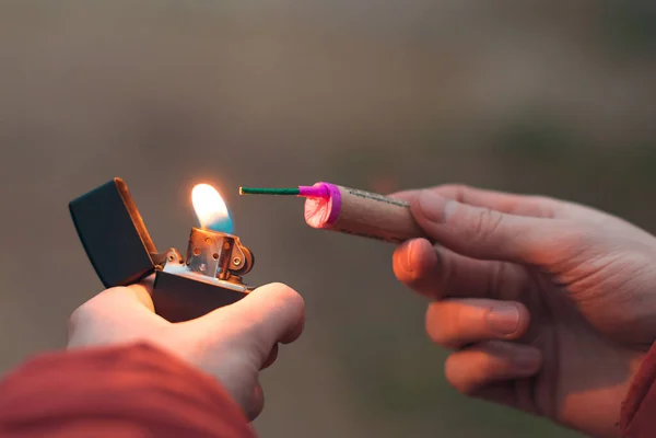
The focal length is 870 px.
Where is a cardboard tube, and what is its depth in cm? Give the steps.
Pixel: (359, 212)
Edge pixels: (299, 195), (421, 229)
Size in pixels = √((421 − 299)² + (229 − 195)²) = 127 px
Actual size ≈ 5.2 cm
Distance from the camera = focal length × actual size ÷ size in pixels = 870 × 5.2 ÷ 127 = 35.6 cm
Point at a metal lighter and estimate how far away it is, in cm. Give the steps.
Pixel: (170, 267)
Edge pixels: (69, 208), (244, 296)
Size in pixels = √((244 − 69)² + (296 − 208)²) = 196 px
Actual size ≈ 7.4 cm
Distance from the camera = focal length × actual size ÷ size in pixels = 870 × 7.4 ÷ 196 = 32.8 cm
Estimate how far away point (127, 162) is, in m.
0.475
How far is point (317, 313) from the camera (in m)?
0.517
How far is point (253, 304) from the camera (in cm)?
31.9
